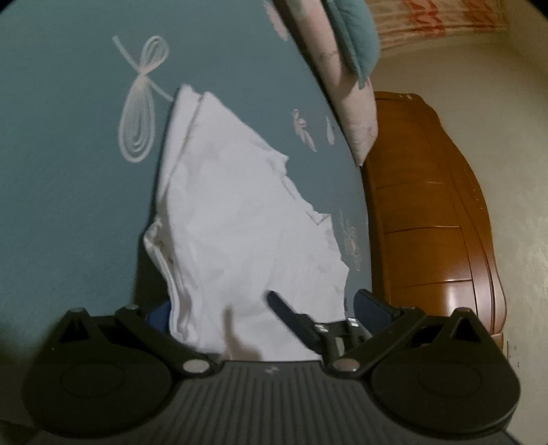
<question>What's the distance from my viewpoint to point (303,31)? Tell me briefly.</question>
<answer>In camera coordinates, point (303,31) has a depth of 0.641 meters.</answer>
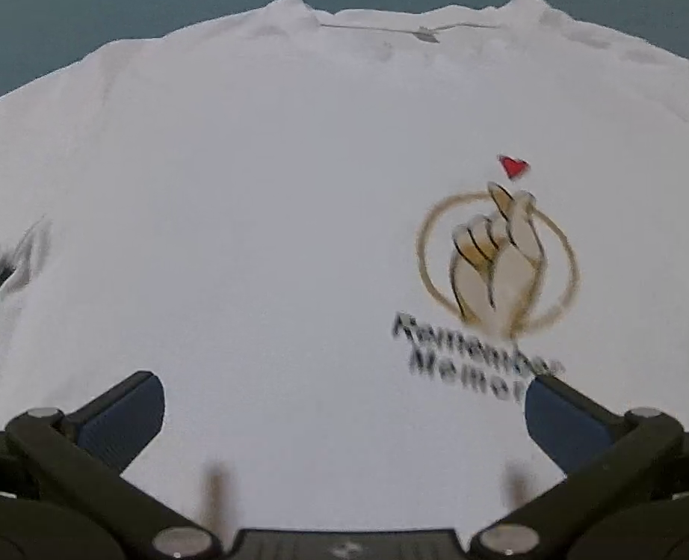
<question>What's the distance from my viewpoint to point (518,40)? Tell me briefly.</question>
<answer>In camera coordinates, point (518,40) has a depth of 0.344 meters.</answer>
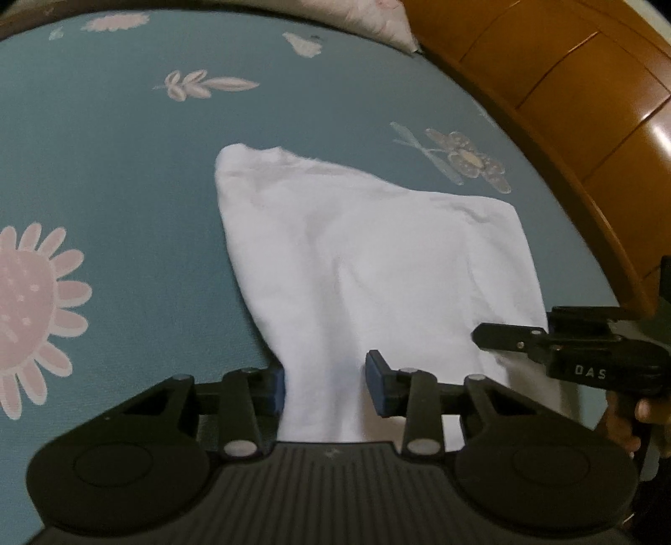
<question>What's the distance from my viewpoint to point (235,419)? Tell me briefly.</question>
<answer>In camera coordinates, point (235,419) has a depth of 0.071 meters.</answer>
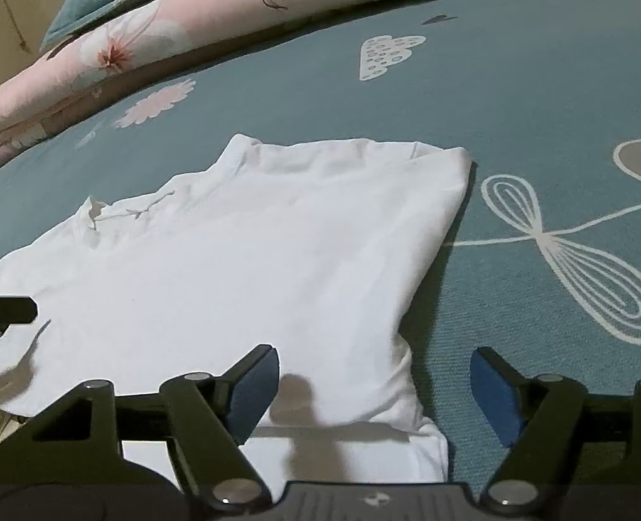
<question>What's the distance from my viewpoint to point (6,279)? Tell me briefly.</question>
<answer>In camera coordinates, point (6,279) has a depth of 0.378 meters.</answer>
